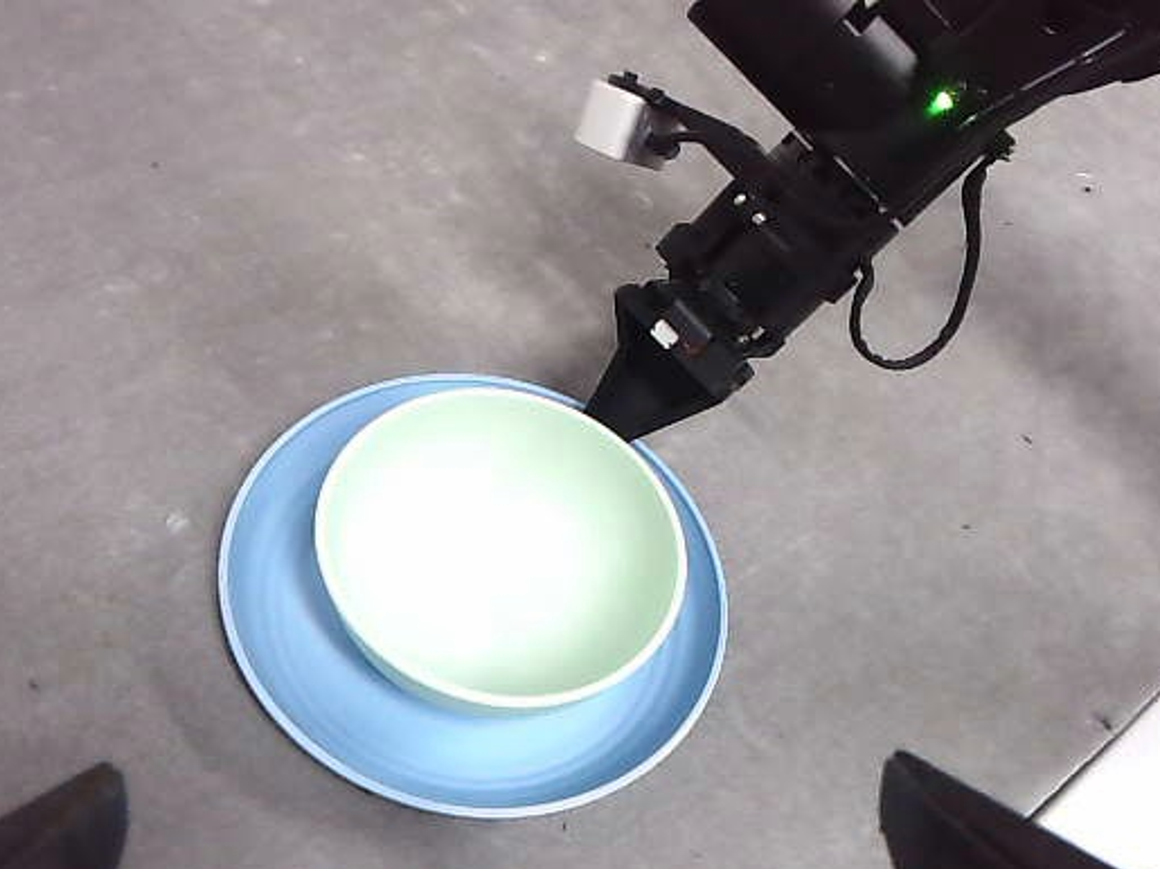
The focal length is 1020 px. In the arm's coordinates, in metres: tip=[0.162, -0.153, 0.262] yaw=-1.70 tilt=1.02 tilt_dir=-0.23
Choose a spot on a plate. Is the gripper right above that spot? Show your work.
Plate: at (278, 606)
Where the gripper would land: below the picture
Offset right in the picture: about -0.055 m
Offset up in the picture: about 0.166 m
Picture right, in the arm's axes = (cos(yaw), sin(yaw)) = (cos(-1.70), sin(-1.70)) = (-0.129, -0.992)
Picture up, in the arm's axes = (-sin(yaw), cos(yaw)) = (0.992, -0.129)
Move = offset right * picture right + offset up * picture up = -0.055 * (-0.129, -0.992) + 0.166 * (0.992, -0.129) = (0.172, 0.033) m
New position = tip + move = (0.162, -0.153) + (0.172, 0.033) = (0.334, -0.120) m
Distance to move = sqrt(0.172^2 + 0.033^2) = 0.175 m
Lined up (within 0.02 m)? 0.175 >= 0.02, so no
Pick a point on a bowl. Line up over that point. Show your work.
Bowl: at (503, 541)
Where the gripper would land: below the picture
Offset right in the picture: about 0.031 m
Offset up in the picture: about 0.208 m
Picture right, in the arm's axes = (cos(yaw), sin(yaw)) = (cos(-1.70), sin(-1.70)) = (-0.129, -0.992)
Picture up, in the arm's axes = (-sin(yaw), cos(yaw)) = (0.992, -0.129)
Move = offset right * picture right + offset up * picture up = 0.031 * (-0.129, -0.992) + 0.208 * (0.992, -0.129) = (0.202, -0.058) m
New position = tip + move = (0.162, -0.153) + (0.202, -0.058) = (0.364, -0.211) m
Distance to move = sqrt(0.202^2 + (-0.058)^2) = 0.210 m
Already lined up (within 0.02 m)? 0.210 >= 0.02, so no
